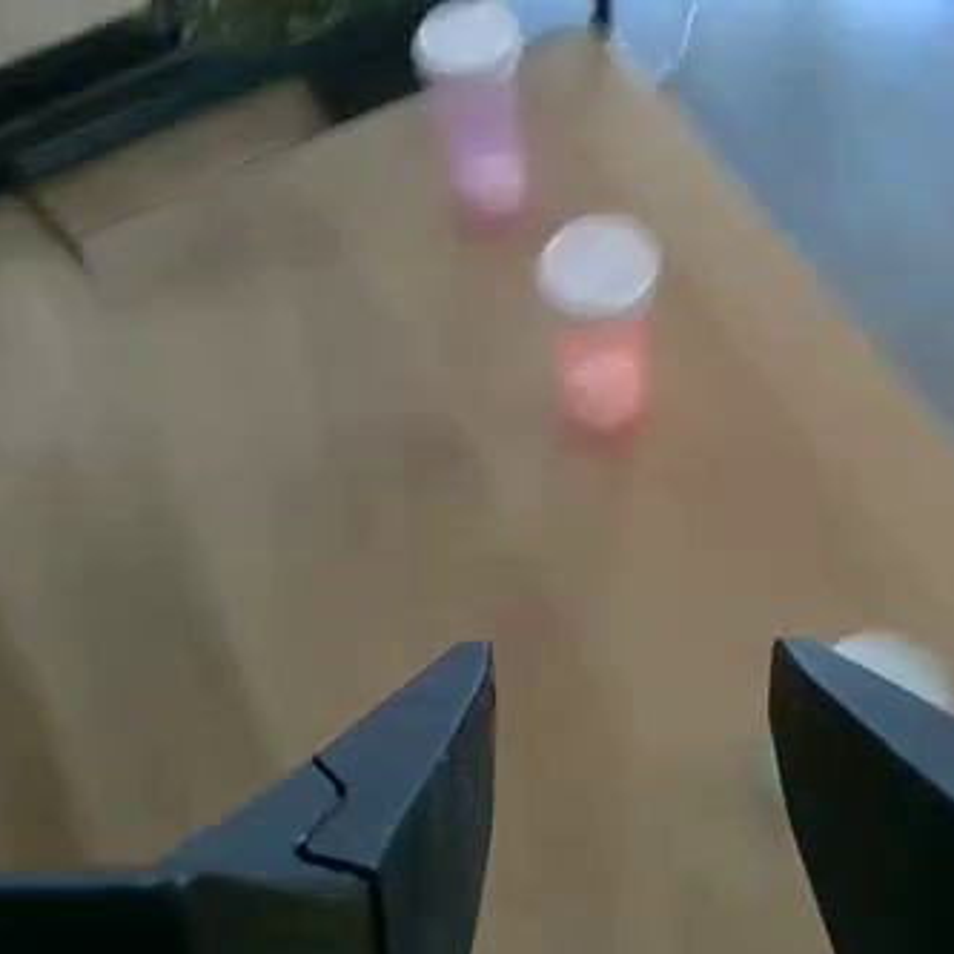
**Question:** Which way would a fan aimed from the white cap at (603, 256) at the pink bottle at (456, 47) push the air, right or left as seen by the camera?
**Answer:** left

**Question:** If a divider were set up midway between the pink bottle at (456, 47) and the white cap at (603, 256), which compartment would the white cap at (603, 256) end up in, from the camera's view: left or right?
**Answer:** right

